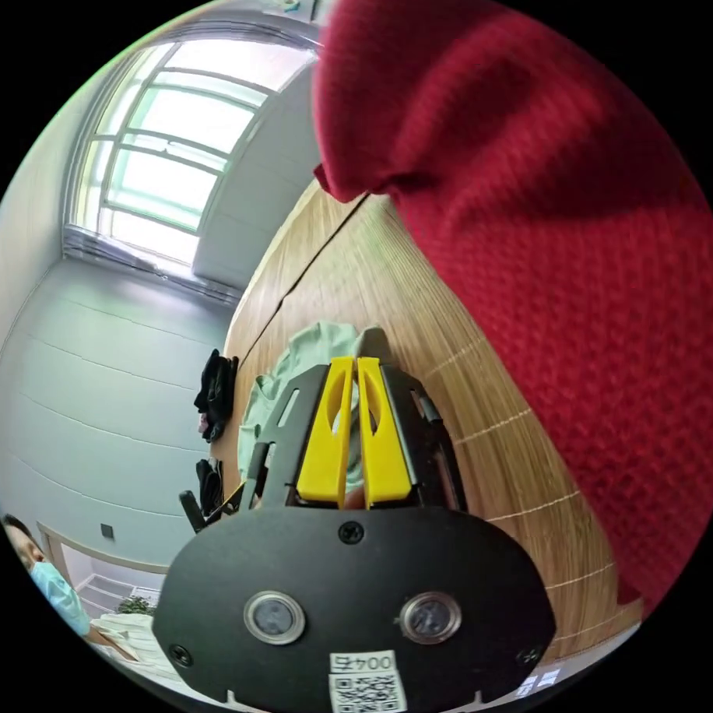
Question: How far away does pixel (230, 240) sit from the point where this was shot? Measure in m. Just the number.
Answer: 2.120

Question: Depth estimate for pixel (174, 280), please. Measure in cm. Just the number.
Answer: 215.6

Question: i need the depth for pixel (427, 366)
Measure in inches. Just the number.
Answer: 9.3

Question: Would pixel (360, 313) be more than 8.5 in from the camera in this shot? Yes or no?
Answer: yes

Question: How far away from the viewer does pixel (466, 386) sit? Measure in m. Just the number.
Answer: 0.195

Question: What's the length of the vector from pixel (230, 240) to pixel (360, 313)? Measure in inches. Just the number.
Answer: 104.8

